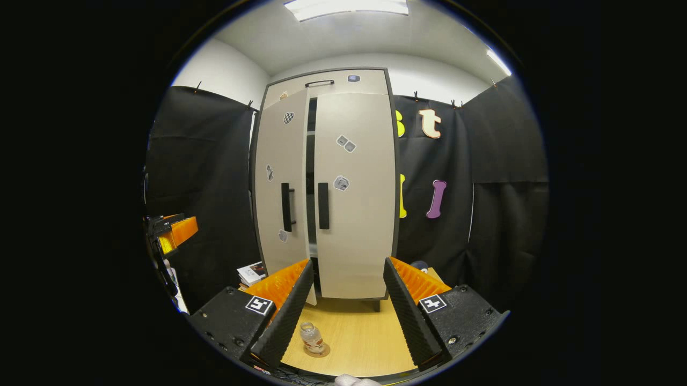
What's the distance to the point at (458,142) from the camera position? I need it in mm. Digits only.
906
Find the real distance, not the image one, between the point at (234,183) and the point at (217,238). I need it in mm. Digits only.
445
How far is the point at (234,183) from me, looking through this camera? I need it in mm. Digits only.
907
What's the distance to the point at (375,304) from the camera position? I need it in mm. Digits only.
604
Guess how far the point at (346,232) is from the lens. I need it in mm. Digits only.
478
